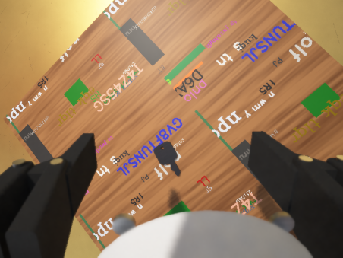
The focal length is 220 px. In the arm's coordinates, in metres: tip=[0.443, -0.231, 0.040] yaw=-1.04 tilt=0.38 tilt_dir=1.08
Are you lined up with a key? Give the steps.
Key: at (167, 156)
Going straight down, the gripper lands at: (186, 132)
Gap right in the picture: about -0.023 m
Gap up in the picture: about -0.028 m
Picture right, in the arm's axes = (cos(yaw), sin(yaw)) = (cos(-1.04), sin(-1.04)) = (0.506, -0.862)
Picture up, in the arm's axes = (-sin(yaw), cos(yaw)) = (0.862, 0.506)
Move = gap right * picture right + gap up * picture up = -0.023 * (0.506, -0.862) + (-0.028) * (0.862, 0.506) = (-0.036, 0.006) m
New position = tip + move = (0.443, -0.231) + (-0.036, 0.006) = (0.407, -0.225) m
Distance to move = sqrt((-0.036)^2 + 0.006^2) = 0.036 m
Lined up (within 0.02 m)? 0.036 >= 0.02, so no
